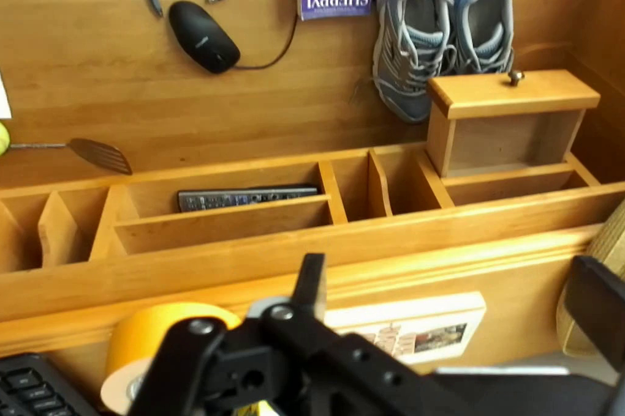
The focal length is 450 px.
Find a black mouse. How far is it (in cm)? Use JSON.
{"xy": [203, 37], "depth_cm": 60.0}
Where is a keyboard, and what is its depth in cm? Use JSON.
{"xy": [20, 392], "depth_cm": 38.0}
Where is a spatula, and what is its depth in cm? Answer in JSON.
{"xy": [100, 155], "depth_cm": 70.6}
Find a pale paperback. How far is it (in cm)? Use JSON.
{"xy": [448, 319], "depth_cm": 46.5}
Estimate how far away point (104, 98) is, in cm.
65.0
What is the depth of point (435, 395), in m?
0.08
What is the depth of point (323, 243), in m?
0.44
